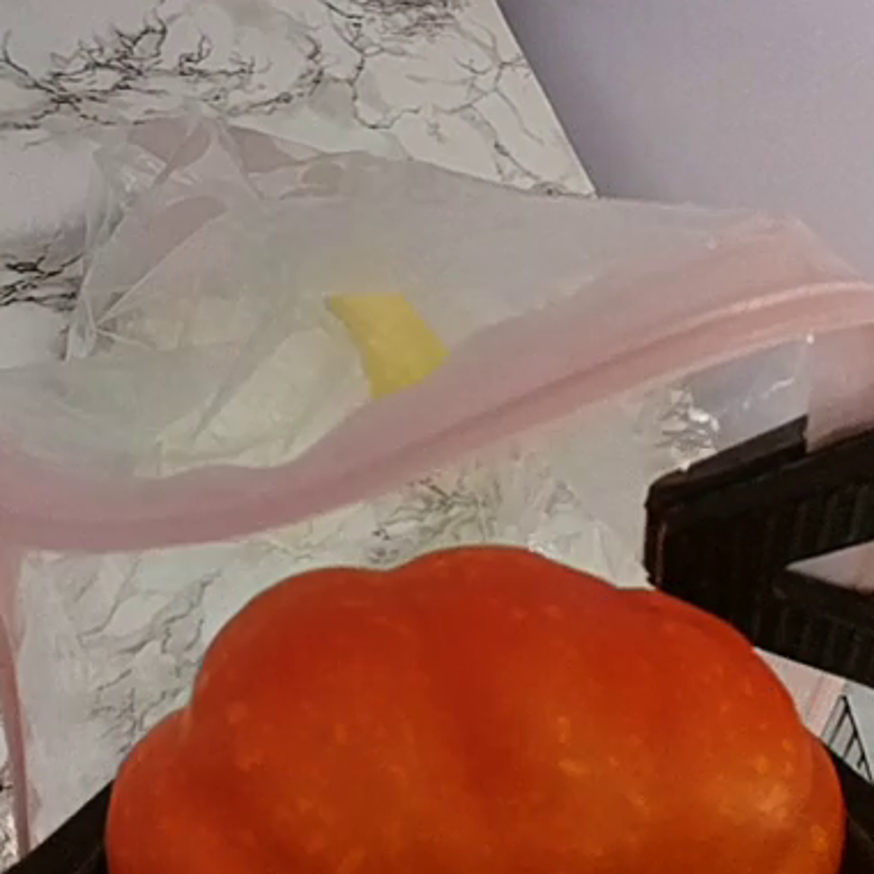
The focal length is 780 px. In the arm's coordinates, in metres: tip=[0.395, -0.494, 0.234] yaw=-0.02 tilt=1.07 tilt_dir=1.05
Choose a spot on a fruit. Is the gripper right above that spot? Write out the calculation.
Fruit: pixel (472, 746)
Spot straight below the gripper: (481, 775)
Offset right in the picture ≈ -0.025 m
Offset up in the picture ≈ 0.005 m
Picture right, in the arm's axes = (cos(yaw), sin(yaw)) = (cos(-0.02), sin(-0.02)) = (1.000, -0.020)
Picture up, in the arm's axes = (-sin(yaw), cos(yaw)) = (0.020, 1.000)
Move = offset right · picture right + offset up · picture up = -0.025 · (1.000, -0.020) + 0.005 · (0.020, 1.000) = (-0.025, 0.005) m
New position = tip + move = (0.395, -0.494) + (-0.025, 0.005) = (0.370, -0.489) m
Distance to move = √((-0.025)² + 0.005²) = 0.025 m
Lined up (within 0.02 m)? 0.025 ≥ 0.02, so no
